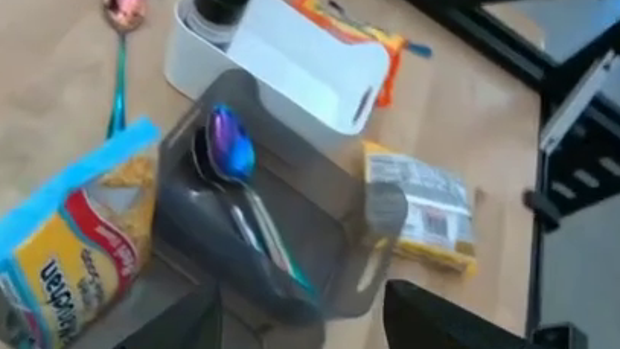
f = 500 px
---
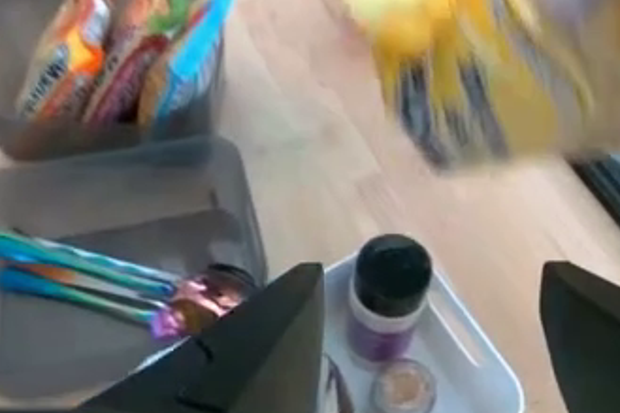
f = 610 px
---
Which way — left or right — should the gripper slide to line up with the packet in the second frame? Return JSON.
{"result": "left"}

